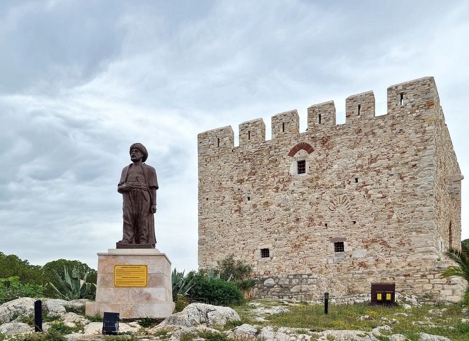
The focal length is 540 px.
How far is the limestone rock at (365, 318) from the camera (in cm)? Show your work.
Edges: (356, 317), (373, 318)
Actual span ≈ 37.4 cm
Apparent span = sqrt((373 - 356)^2 + (318 - 317)^2) = 17 px
Depth = focal length * actual span / apparent span = 540 * 37.4 / 17 = 1188.0 cm
